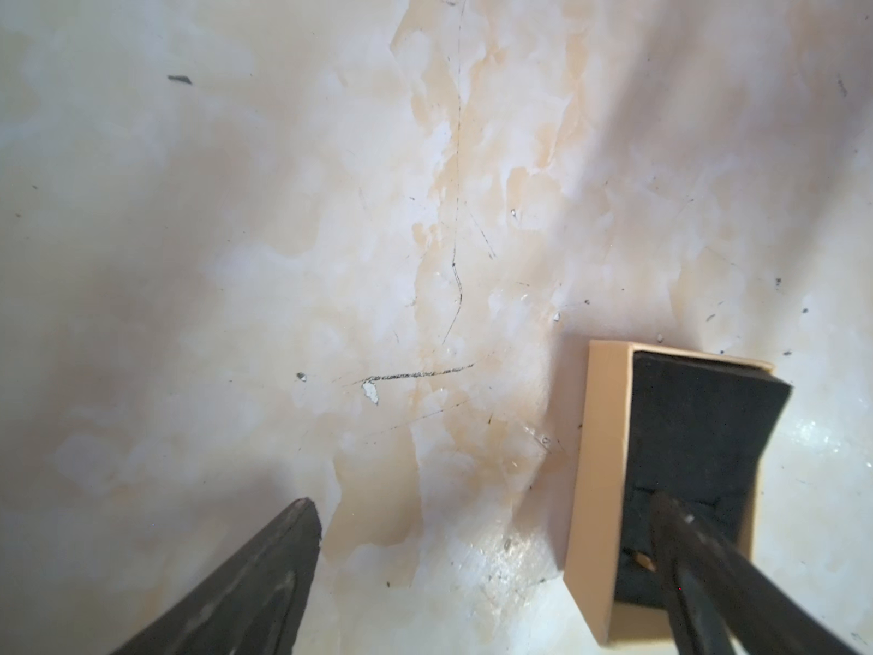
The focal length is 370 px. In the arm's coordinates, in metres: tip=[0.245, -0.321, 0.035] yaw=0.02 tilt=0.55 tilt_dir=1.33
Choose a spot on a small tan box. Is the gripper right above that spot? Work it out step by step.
Small tan box: at (620, 624)
Spot straight below the gripper: (470, 482)
Offset right in the picture ~ 0.040 m
Offset up in the picture ~ -0.033 m
Picture right, in the arm's axes = (cos(yaw), sin(yaw)) = (cos(0.02), sin(0.02)) = (1.000, 0.020)
Picture up, in the arm's axes = (-sin(yaw), cos(yaw)) = (-0.020, 1.000)
Move = offset right * picture right + offset up * picture up = 0.040 * (1.000, 0.020) + (-0.033) * (-0.020, 1.000) = (0.041, -0.032) m
Target = tip + move = (0.245, -0.321) + (0.041, -0.032) = (0.286, -0.353) m
Distance to move = sqrt(0.041**2 + (-0.032)**2) = 0.052 m
Lined up (within 0.02 m)? 0.052 >= 0.02, so no
